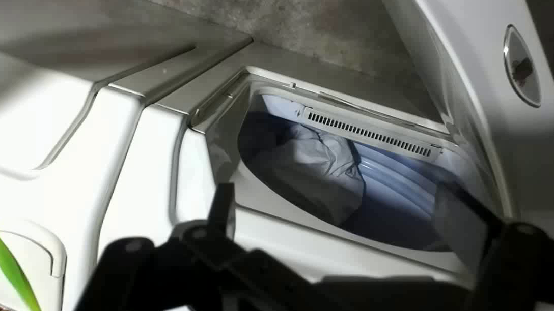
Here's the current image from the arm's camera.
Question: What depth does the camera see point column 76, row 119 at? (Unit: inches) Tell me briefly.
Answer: The estimated depth of point column 76, row 119 from the camera is 18.4 inches.

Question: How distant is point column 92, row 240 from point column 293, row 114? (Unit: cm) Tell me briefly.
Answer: Taking depth into account, point column 293, row 114 and point column 92, row 240 are 52.7 centimetres apart.

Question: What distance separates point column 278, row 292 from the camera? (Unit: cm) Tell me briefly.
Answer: The range from the camera to point column 278, row 292 is 8.4 centimetres.

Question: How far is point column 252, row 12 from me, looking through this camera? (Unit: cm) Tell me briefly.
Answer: In camera coordinates, point column 252, row 12 has a depth of 121.1 centimetres.

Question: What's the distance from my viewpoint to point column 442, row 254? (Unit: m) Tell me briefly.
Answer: From the viewpoint of this photo, point column 442, row 254 is 0.510 metres away.

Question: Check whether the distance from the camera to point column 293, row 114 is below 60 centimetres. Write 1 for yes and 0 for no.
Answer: 0

